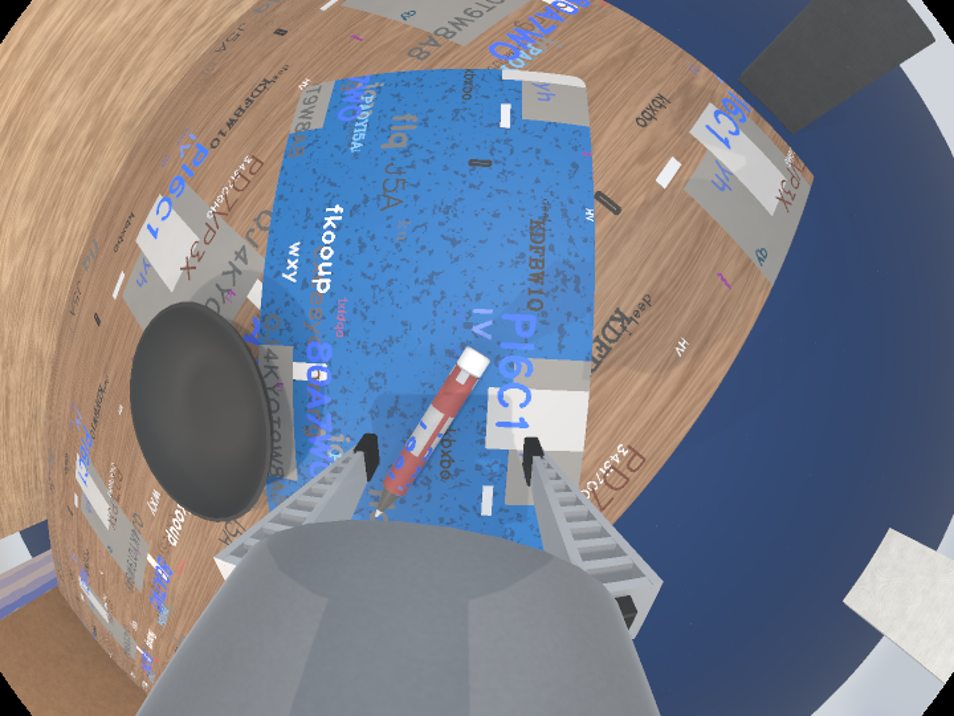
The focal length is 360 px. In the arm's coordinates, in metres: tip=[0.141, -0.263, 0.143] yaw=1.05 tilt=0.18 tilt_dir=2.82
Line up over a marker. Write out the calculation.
Marker: pixel (432, 426)
Going straight down, the gripper lands at: (460, 421)
Offset right in the picture ≈ -0.014 m
Offset up in the picture ≈ 0.000 m
Picture right, in the arm's axes = (cos(yaw), sin(yaw)) = (cos(1.05), sin(1.05)) = (0.498, 0.867)
Picture up, in the arm's axes = (-sin(yaw), cos(yaw)) = (-0.867, 0.498)
Move = offset right × picture right + offset up × picture up = -0.014 × (0.498, 0.867) + 0.000 × (-0.867, 0.498) = (-0.007, -0.012) m
Goal = tip + move = (0.141, -0.263) + (-0.007, -0.012) = (0.134, -0.275) m
Length of the move = √((-0.007)² + (-0.012)²) = 0.014 m
Already lined up (within 0.02 m)? 0.014 < 0.02, so yes
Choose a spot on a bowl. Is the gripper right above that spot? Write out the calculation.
Bowl: pixel (202, 413)
Going straight down, the gripper lands at: (460, 421)
Offset right in the picture ≈ -0.193 m
Offset up in the picture ≈ -0.007 m, ignoring height (the point only appears above the landing spot because of the viewpoint)
Picture right, in the arm's axes = (cos(yaw), sin(yaw)) = (cos(1.05), sin(1.05)) = (0.498, 0.867)
Picture up, in the arm's axes = (-sin(yaw), cos(yaw)) = (-0.867, 0.498)
Move = offset right × picture right + offset up × picture up = -0.193 × (0.498, 0.867) + (-0.007) × (-0.867, 0.498) = (-0.090, -0.171) m
Goal = tip + move = (0.141, -0.263) + (-0.090, -0.171) = (0.051, -0.434) m
Length of the move = √((-0.090)² + (-0.171)²) = 0.193 m
Lined up (within 0.02 m)? 0.193 ≥ 0.02, so no
